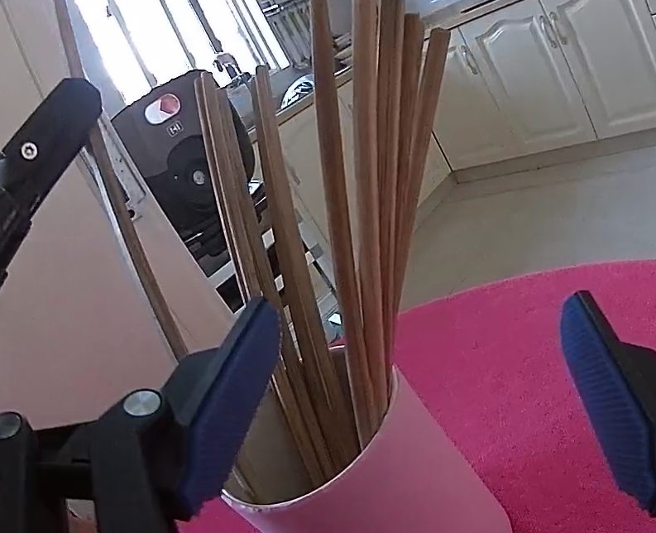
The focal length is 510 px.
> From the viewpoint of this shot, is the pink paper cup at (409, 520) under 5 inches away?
No.
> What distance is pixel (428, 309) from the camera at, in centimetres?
40.0 centimetres.
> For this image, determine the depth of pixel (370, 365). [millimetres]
154 millimetres.
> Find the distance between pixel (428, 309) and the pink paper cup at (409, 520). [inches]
10.0 inches.
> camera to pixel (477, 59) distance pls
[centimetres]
203.7 centimetres.
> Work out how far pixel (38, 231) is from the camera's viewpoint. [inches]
17.5 inches.
